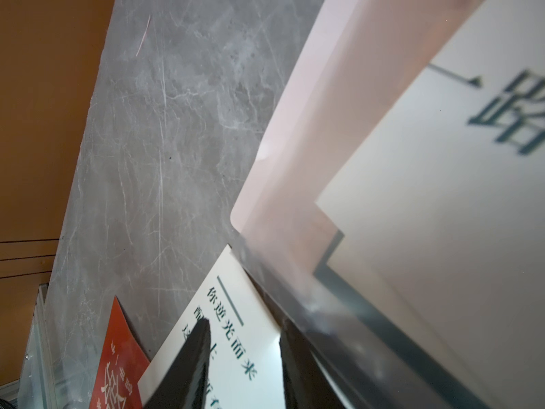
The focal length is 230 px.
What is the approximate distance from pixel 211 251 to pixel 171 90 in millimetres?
120

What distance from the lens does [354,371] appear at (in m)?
0.091

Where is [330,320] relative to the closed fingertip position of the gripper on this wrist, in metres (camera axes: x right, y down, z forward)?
(0.034, -0.006, 0.000)

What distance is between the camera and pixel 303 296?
102 mm

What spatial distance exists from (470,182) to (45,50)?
0.400m

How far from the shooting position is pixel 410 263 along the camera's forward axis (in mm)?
67

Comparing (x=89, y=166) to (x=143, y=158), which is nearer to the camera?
(x=143, y=158)

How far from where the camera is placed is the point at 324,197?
0.082 meters

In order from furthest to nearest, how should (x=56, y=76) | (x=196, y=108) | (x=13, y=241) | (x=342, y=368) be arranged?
(x=13, y=241) > (x=56, y=76) > (x=196, y=108) > (x=342, y=368)

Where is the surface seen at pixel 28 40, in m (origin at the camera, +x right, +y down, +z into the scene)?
(-0.280, -0.176, 0.225)

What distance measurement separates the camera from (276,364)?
10.6cm

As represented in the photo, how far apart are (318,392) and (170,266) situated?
0.419 feet

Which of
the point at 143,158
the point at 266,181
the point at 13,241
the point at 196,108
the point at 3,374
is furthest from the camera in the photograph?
the point at 3,374

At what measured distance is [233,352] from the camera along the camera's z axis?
119 millimetres

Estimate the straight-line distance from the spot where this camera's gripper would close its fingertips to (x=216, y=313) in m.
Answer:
0.040

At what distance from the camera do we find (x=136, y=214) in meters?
0.189

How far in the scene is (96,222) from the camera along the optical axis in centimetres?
24.1

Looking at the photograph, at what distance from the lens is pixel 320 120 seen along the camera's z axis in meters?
0.101

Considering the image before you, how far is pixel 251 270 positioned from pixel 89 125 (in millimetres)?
306

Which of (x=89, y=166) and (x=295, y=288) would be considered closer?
(x=295, y=288)

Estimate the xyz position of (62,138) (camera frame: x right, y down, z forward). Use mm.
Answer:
(-300, -88, 289)

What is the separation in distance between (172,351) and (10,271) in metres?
0.427

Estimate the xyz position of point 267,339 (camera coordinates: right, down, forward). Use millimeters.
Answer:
(-3, 59, 109)

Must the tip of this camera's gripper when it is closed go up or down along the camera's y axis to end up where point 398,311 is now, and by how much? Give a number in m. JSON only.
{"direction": "up", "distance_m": 0.022}

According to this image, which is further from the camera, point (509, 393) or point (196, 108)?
point (196, 108)

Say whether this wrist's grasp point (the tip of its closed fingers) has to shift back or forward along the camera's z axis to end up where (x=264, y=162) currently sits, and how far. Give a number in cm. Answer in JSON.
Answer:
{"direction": "forward", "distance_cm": 2.0}

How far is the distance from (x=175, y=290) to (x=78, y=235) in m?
0.226
